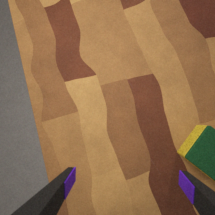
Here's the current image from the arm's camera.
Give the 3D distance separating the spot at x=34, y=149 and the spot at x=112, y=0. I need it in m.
1.176 m
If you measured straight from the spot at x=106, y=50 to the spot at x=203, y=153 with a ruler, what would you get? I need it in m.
0.259 m
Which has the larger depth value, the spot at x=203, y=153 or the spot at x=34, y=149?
the spot at x=34, y=149
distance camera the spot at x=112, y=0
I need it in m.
0.287 m
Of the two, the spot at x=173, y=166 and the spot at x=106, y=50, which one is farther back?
the spot at x=106, y=50
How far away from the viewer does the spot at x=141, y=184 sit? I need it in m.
0.242 m
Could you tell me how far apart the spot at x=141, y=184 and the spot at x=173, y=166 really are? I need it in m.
0.069 m
